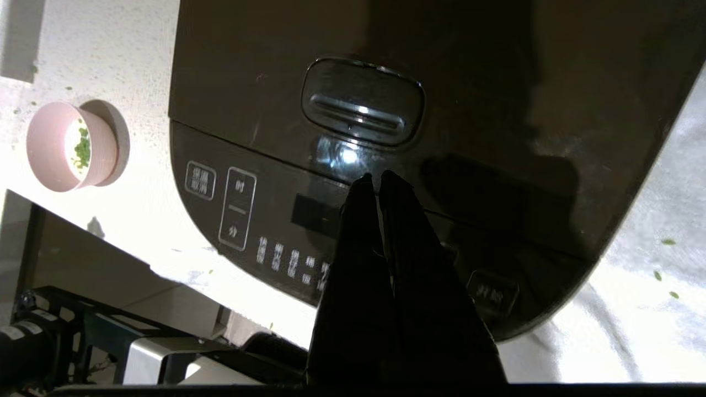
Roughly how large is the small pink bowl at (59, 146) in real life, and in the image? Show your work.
Physical size ≈ 12.1 cm
Opposite edges: (27, 154), (114, 134)
Size in pixels = sqrt((114 - 27)^2 + (154 - 134)^2) = 89 px
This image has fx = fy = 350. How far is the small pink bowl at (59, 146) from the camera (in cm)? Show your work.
Distance from the camera = focal length * physical size / size in pixels = 350 * 12.1 / 89 = 47.6 cm
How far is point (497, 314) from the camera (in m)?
0.166
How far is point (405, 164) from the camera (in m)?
0.165
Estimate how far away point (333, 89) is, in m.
0.168
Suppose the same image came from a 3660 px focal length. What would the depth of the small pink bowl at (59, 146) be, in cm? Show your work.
Distance from the camera = focal length * physical size / size in pixels = 3660 * 12.1 / 89 = 497.6 cm
